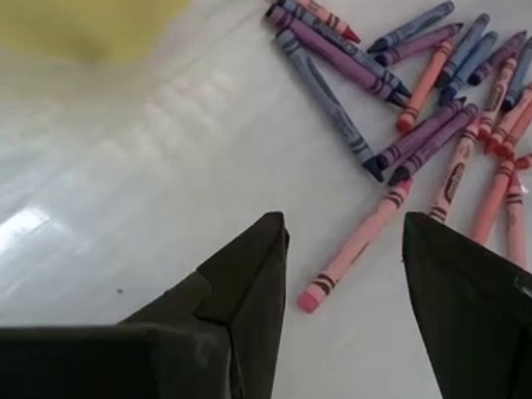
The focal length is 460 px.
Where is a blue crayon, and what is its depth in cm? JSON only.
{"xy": [442, 10], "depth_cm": 31.0}
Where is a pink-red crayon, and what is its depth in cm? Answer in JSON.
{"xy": [319, 290], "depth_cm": 19.5}
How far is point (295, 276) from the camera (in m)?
0.198
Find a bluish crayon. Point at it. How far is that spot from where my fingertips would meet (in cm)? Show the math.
Where the fingertips would meet: at (344, 236), depth ≈ 11.0 cm
Bluish crayon: at (287, 40), depth ≈ 23.6 cm
Ahead = object depth - fingertip depth = 23.6 - 11.0 = 12.6 cm
Right of the fingertips ≈ -1.7 cm
Down from the fingertips ≈ -7.9 cm
Straight-line distance = √(ahead² + right² + down²) = √(12.6² + (-1.7)² + (-7.9)²) = 15.0 cm
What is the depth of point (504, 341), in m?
0.062
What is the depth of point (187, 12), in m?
0.221
